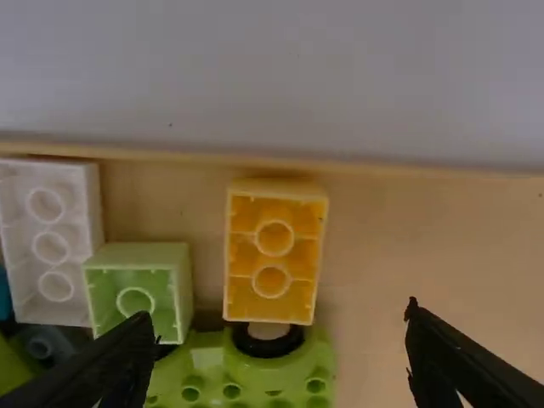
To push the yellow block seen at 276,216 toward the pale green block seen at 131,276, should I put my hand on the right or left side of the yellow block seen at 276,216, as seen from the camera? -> right
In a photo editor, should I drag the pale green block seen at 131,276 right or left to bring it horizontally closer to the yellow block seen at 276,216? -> right
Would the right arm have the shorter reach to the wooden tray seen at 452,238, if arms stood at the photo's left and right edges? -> yes
